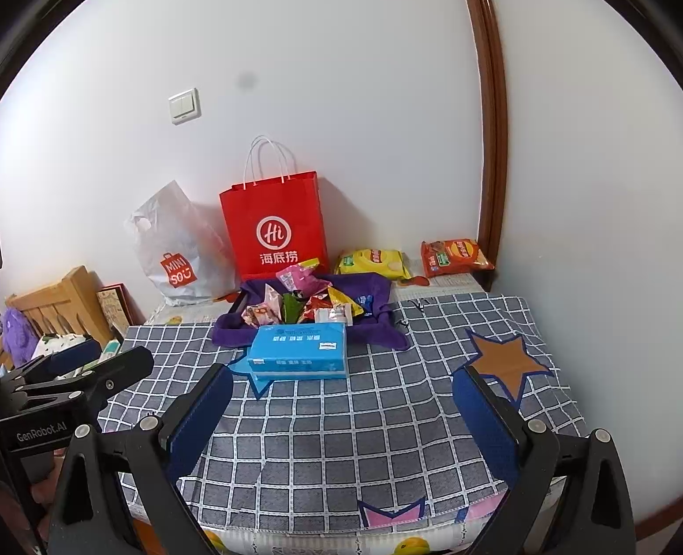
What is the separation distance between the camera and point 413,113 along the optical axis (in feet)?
1.89

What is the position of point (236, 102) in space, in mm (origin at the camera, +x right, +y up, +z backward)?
(-262, 441, -541)

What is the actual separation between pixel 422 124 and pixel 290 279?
1.665 feet

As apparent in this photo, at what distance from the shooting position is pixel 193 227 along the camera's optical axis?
0.58 metres

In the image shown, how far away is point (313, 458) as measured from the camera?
29.5cm

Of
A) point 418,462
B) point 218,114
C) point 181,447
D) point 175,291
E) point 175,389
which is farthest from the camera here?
point 175,291

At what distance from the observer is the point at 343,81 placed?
0.53m

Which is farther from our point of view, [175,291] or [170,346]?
[175,291]

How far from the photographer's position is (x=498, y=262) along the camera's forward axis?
0.71 m

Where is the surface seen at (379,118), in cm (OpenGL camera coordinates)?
(9.3, 39.3, -58.5)

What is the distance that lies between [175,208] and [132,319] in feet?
2.05

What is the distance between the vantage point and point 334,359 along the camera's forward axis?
1.278 feet

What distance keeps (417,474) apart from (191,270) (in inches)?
25.34

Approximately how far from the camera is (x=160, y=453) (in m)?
0.05

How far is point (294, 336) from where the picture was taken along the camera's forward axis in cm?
43.1

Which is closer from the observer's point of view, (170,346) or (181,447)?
(181,447)

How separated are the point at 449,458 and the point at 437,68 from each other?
0.80 metres

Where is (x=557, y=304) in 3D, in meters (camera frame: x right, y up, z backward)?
(0.457, -0.051, -0.442)

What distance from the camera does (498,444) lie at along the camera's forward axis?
2.53 inches

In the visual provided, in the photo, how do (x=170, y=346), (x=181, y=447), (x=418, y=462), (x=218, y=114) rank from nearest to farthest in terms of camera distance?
(x=181, y=447), (x=418, y=462), (x=170, y=346), (x=218, y=114)

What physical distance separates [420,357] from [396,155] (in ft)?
1.60

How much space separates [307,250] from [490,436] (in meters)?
0.60

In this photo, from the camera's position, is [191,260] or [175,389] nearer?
[175,389]
